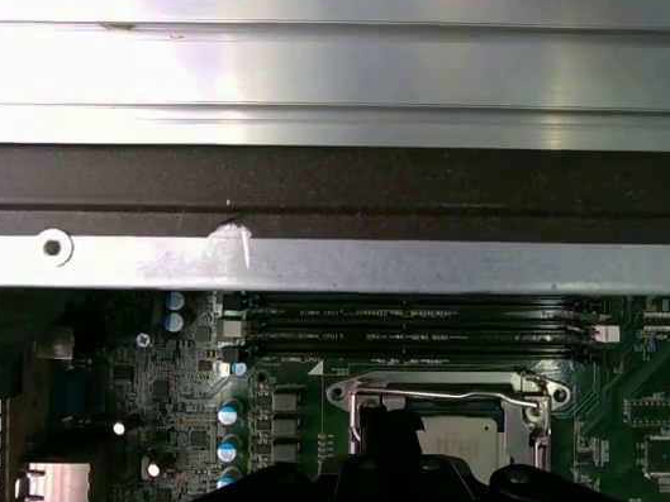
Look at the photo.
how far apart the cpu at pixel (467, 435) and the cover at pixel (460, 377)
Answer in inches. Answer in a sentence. A straight line from the cpu at pixel (467, 435) to the cover at pixel (460, 377) would be 0.9 in long.
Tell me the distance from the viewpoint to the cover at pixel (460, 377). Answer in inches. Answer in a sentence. The range from the camera to the cover at pixel (460, 377) is 8.2 in.
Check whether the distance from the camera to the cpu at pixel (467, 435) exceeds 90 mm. Yes.
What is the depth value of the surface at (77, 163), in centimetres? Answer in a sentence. The estimated depth of the surface at (77, 163) from the camera is 6.5 cm.
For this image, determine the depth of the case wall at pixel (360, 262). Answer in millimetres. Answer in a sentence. Measured from the camera, the case wall at pixel (360, 262) is 64 mm away.
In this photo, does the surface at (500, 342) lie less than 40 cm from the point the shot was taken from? Yes.
